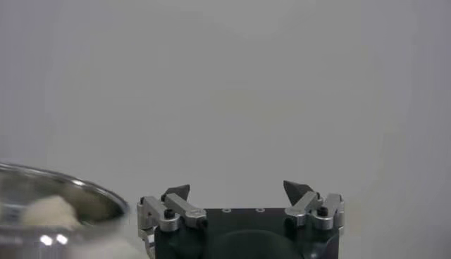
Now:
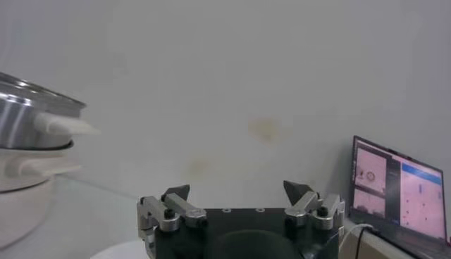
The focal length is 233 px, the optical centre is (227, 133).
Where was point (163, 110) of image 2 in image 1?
[221, 192]
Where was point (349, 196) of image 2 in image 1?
out of view
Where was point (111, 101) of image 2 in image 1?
[169, 185]
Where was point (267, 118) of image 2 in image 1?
[347, 197]
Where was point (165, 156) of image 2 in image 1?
hidden
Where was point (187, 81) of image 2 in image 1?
[244, 158]
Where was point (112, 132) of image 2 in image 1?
hidden
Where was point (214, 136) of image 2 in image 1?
hidden
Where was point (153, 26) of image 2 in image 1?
[207, 105]
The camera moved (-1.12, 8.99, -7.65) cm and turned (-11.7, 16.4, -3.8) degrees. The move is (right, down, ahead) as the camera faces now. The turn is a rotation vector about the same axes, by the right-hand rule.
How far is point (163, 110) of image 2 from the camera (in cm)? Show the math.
In image 1: (221, 192)
Lens distortion: small
Corrected for the turn = (221, 192) rotated by (11.7, -16.4, 3.8) degrees = (150, 142)
Parallax in y = 142 - 110 = 32 px
Pixels from centre = 142 - 133 = 9 px
Depth = (focal length × move down - pixels from centre × move ahead) / parallax = (233 × 8.99 - 9 × (-7.65)) / 32 = (2094.67 - (-68.85)) / 32 = 2163.52 / 32 = 67.6 cm
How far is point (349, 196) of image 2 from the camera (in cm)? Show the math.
In image 1: out of view, so can't triangulate
Depth by eye ≈ 66.7 cm
